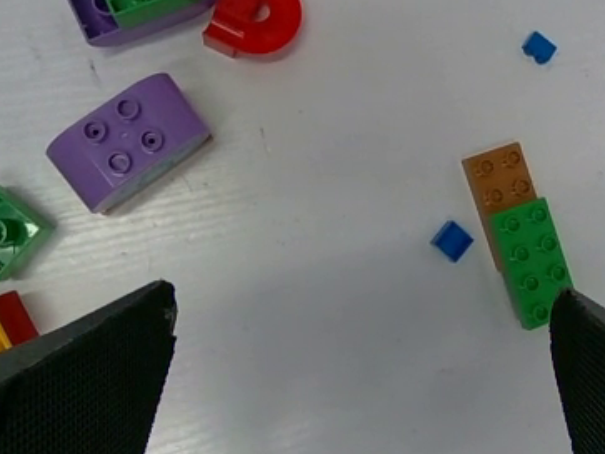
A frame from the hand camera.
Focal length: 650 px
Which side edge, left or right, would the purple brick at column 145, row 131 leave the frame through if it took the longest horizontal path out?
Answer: right
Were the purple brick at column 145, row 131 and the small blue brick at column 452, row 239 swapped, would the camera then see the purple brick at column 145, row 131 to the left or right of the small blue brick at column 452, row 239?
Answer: right
